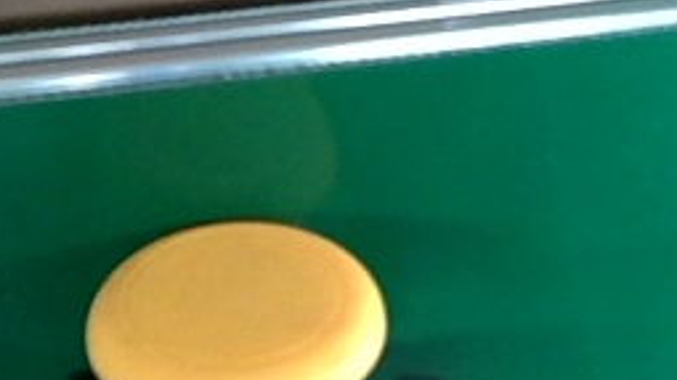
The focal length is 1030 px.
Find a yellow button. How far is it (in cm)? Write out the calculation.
Pixel: (237, 325)
Edges: (88, 329), (386, 329)
Size in the image = 386 - 88 = 298 px
True size: about 3.9 cm
Distance = focal length * true size / size in the image = 1030 * 3.9 / 298 = 13.5 cm
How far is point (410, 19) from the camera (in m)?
0.155
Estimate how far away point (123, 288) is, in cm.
14.0
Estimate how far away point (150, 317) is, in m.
0.136
